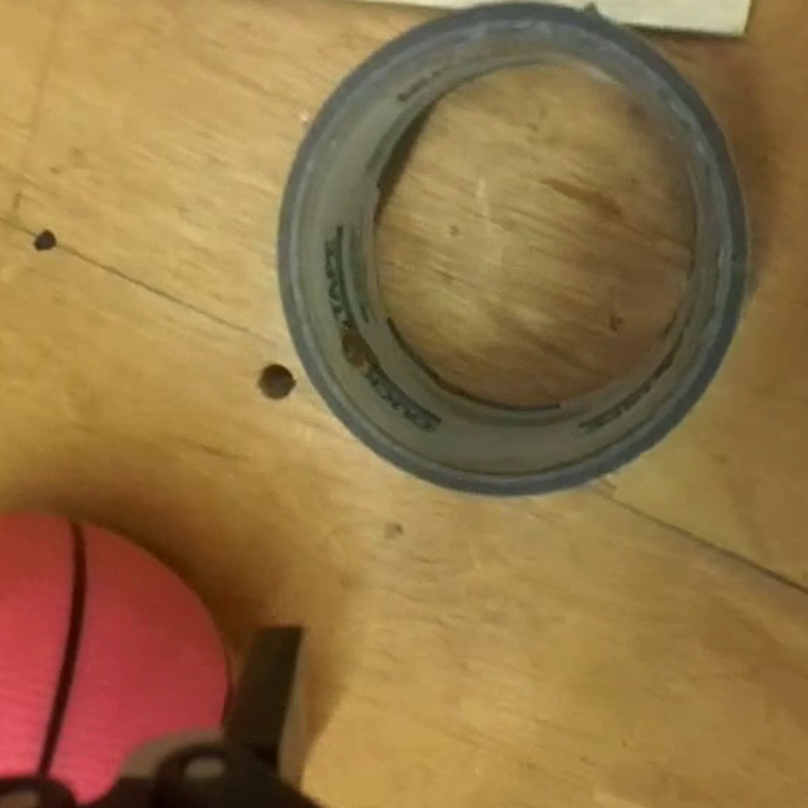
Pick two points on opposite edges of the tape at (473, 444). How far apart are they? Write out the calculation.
Physical span: about 8.8 cm
Opposite edges: (283, 295), (742, 203)
Span in pixels = sqrt((742 - 283)^2 + (295 - 203)^2) = 468 px
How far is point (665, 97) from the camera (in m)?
0.185
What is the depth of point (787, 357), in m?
0.241
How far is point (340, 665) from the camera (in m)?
0.296
